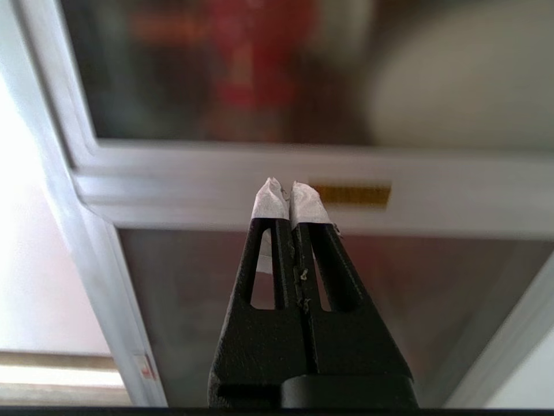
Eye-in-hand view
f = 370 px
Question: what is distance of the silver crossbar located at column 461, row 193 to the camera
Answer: I'd estimate 41.7 cm.

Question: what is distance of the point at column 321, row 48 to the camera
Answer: I'd estimate 32.8 cm.

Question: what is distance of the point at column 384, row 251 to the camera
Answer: I'd estimate 47.4 cm.

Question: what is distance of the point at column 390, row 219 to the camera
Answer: I'd estimate 43.7 cm.

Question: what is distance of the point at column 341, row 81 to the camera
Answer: I'd estimate 34.7 cm.

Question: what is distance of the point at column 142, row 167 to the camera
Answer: I'd estimate 39.2 cm.

